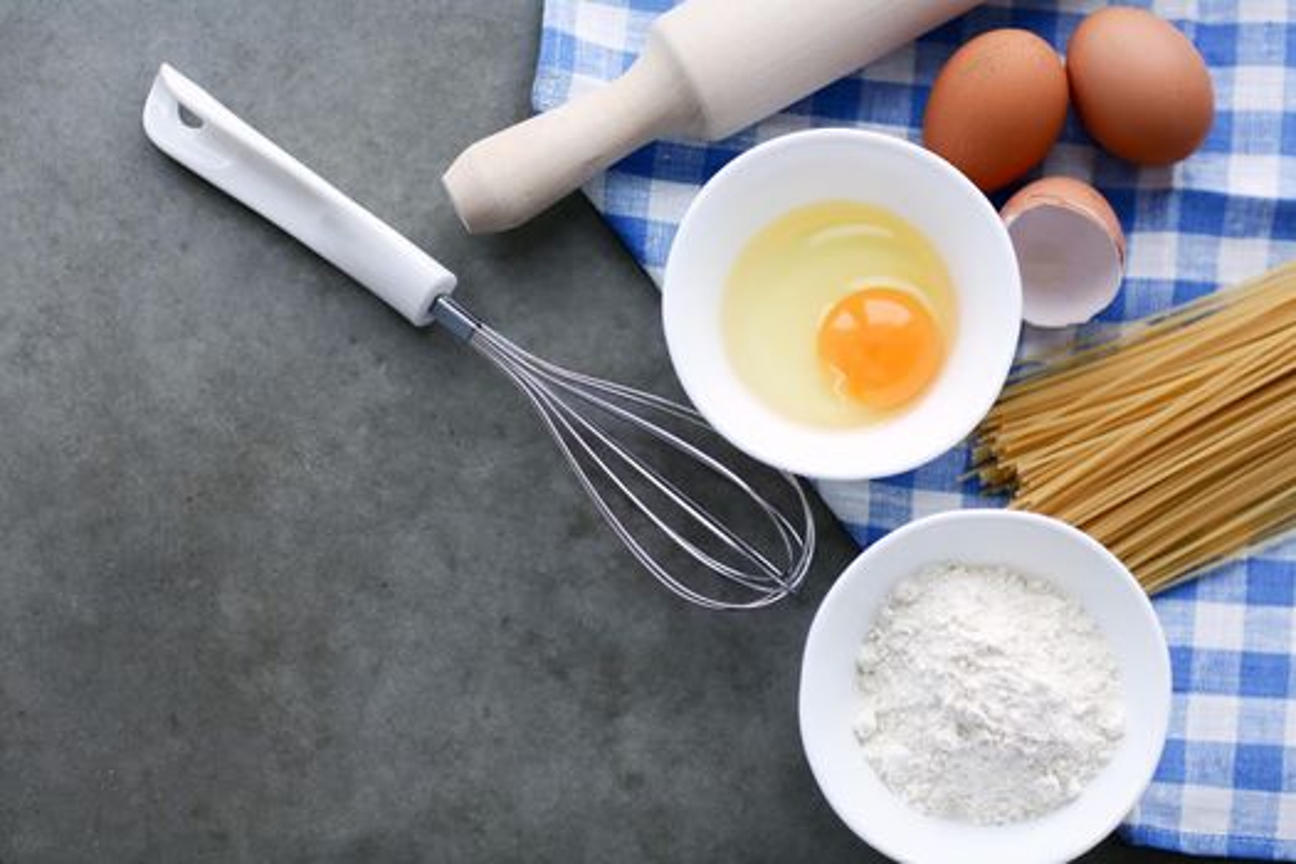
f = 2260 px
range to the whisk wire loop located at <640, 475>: 85 centimetres
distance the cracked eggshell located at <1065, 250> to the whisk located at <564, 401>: 19 centimetres
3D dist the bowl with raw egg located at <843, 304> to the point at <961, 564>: 10 centimetres
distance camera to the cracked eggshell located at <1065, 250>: 80 centimetres
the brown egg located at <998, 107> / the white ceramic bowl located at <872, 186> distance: 5 centimetres
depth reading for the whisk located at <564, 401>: 85 centimetres
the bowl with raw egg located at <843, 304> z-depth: 79 centimetres
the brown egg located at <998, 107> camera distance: 77 centimetres
